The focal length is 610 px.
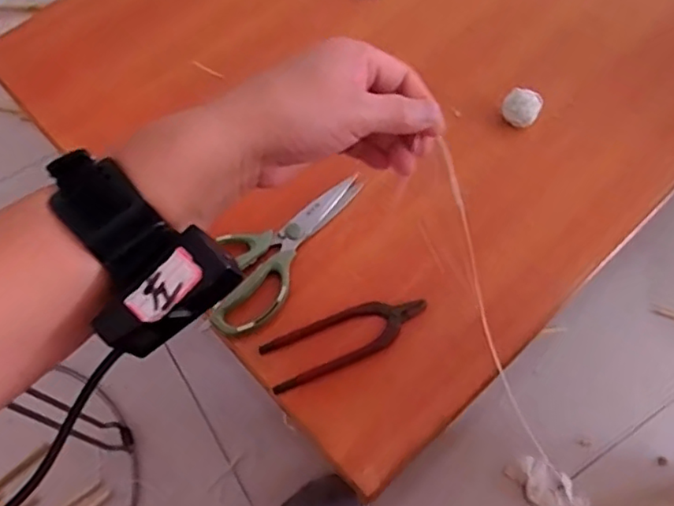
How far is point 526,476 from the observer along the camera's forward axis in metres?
0.70

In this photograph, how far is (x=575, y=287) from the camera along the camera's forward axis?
569 millimetres

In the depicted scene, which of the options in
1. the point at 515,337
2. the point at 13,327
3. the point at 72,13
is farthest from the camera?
the point at 72,13

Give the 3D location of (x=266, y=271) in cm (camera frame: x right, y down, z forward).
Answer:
(-6.7, 1.7, 58.2)

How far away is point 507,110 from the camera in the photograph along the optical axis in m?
0.64

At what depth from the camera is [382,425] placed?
1.683 feet

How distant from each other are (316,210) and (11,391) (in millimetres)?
358

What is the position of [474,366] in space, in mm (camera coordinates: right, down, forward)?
(118, 98, 526)

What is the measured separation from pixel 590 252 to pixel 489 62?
253 mm

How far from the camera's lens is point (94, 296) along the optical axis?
302 mm

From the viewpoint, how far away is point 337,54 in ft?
1.09

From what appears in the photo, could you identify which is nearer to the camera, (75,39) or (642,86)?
(642,86)

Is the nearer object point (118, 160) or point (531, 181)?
point (118, 160)

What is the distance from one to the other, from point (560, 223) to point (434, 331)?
0.17m

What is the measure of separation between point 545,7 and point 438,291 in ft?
1.34

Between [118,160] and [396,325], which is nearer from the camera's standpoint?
[118,160]

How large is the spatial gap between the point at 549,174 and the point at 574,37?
19.8cm

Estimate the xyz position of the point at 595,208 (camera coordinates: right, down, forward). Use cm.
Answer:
(25.6, -4.4, 60.4)

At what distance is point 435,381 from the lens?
524 millimetres

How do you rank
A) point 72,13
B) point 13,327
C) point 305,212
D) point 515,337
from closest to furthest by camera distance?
point 13,327 < point 515,337 < point 305,212 < point 72,13

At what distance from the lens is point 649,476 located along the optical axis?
70.4 cm

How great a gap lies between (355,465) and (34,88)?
2.084 feet

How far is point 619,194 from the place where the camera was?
608mm
